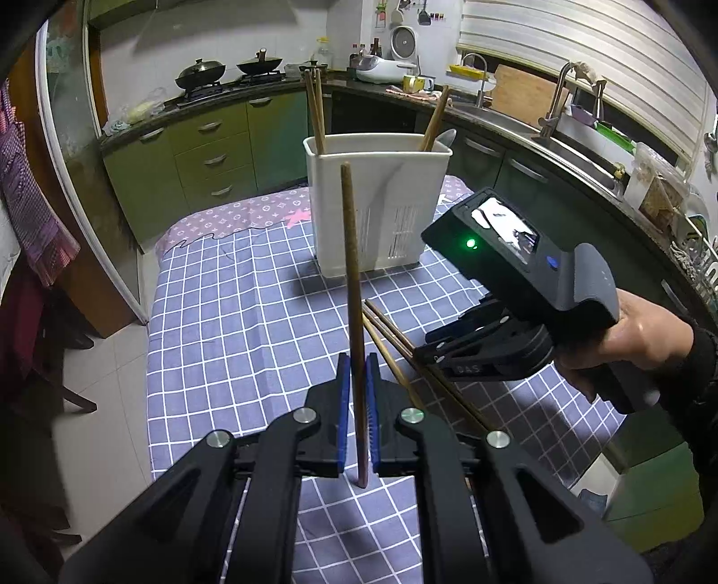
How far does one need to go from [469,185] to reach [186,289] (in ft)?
3.089

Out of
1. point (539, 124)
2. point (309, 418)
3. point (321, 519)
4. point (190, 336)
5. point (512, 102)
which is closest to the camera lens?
point (309, 418)

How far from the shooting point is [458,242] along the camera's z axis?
140mm

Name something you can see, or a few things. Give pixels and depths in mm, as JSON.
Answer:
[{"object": "mauve patterned cloth", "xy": [251, 211], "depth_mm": 427}, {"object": "dark brown chopstick", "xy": [352, 279], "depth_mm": 133}, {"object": "slate-blue cloth", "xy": [251, 315], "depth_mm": 296}, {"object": "white slotted holder", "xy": [377, 211], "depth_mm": 276}]

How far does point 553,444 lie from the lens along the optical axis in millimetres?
202

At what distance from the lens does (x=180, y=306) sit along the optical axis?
0.297 meters

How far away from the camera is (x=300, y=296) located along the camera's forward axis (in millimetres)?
316

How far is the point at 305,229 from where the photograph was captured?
0.399 m

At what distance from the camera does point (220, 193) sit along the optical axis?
1512 millimetres

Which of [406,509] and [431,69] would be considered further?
[431,69]

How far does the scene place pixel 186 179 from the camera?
1292 mm

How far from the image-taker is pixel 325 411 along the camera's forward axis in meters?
0.085

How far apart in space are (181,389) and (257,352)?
3.68 inches

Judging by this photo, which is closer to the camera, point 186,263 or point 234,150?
point 186,263

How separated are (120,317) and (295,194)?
3.986ft

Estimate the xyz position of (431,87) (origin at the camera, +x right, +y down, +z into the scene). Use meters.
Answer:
(0.426, -1.162, 1.187)

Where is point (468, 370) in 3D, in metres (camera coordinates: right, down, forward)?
(0.070, 0.047, 0.159)

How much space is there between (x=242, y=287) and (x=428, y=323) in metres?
0.226
